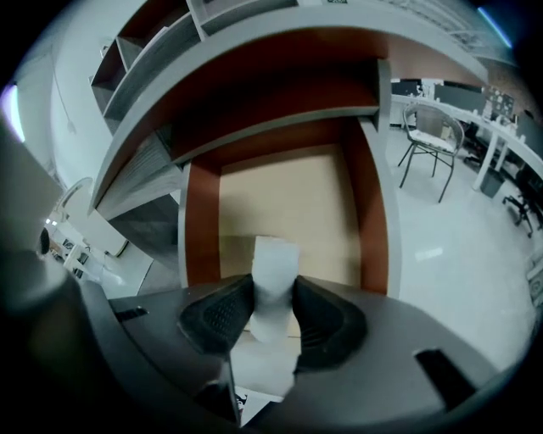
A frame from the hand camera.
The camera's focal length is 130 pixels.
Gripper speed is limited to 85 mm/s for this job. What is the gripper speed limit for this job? The gripper speed limit is 85 mm/s.
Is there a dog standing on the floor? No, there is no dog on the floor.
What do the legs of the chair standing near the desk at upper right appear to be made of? Metal
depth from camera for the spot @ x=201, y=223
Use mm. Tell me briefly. Somewhere near 132 millimetres.
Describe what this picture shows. A wide-angle view shows a gripper with dark fingers around a white object in front of grey and reddish-brown furniture, with a room of desks and chairs behind.
